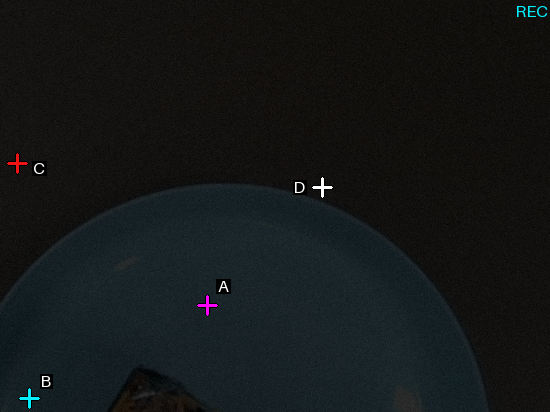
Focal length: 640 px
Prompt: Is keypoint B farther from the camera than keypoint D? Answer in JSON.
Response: {"value": false}

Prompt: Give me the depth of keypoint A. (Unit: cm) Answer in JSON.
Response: {"value_cm": 23.4}

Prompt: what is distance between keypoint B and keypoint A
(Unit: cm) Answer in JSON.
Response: {"value_cm": 7.3}

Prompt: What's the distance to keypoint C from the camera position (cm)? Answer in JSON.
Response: {"value_cm": 23.3}

